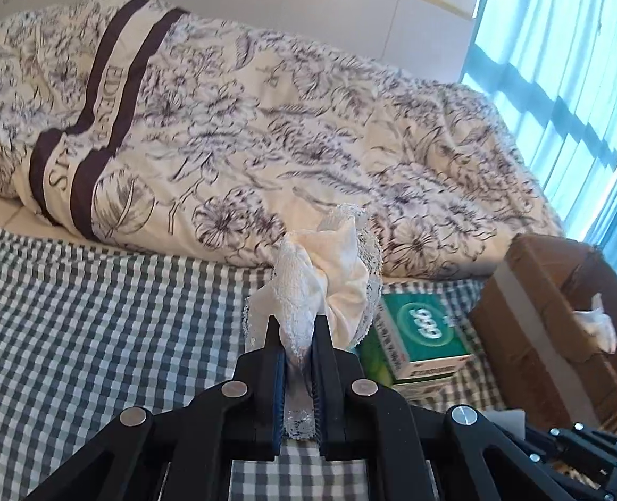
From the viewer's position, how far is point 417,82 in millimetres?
692

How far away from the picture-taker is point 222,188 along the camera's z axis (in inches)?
16.94

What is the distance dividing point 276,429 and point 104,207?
39.3cm

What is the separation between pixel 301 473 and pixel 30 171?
19.44 inches

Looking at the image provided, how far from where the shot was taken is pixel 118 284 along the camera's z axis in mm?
351

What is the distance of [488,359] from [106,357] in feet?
1.48

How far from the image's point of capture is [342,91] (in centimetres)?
61.8

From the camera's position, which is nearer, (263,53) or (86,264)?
(86,264)

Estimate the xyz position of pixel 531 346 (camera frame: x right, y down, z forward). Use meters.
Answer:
(0.251, 0.109, 0.296)

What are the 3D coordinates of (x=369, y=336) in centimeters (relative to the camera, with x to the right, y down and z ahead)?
(6.5, 9.1, 33.5)

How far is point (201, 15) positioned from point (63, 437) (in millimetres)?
1171

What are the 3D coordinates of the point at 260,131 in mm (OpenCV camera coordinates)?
(-86, -214, 562)

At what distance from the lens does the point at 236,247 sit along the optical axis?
39.9 cm

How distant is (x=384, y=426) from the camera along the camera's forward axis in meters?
0.07

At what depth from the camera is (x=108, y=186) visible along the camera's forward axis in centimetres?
36.6

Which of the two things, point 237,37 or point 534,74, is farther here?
point 534,74

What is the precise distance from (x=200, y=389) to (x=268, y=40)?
70.1cm

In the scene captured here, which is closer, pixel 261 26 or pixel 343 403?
pixel 343 403

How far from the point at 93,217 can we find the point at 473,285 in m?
0.56

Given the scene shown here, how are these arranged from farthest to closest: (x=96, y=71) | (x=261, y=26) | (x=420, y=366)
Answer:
(x=261, y=26)
(x=96, y=71)
(x=420, y=366)

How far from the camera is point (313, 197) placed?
44.1cm

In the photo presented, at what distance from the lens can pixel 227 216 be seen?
0.40 meters

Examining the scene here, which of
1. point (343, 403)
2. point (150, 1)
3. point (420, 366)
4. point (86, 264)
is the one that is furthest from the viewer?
point (150, 1)
